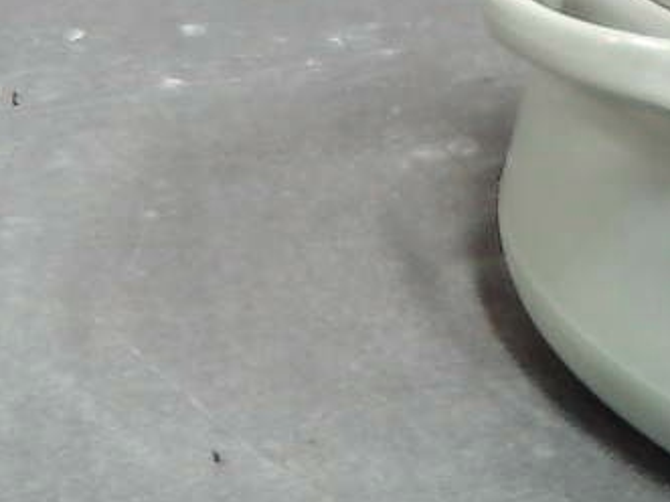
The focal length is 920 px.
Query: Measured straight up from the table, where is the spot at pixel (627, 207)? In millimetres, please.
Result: Approximately 75 mm
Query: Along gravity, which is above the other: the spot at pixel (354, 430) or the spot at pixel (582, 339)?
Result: The spot at pixel (582, 339)
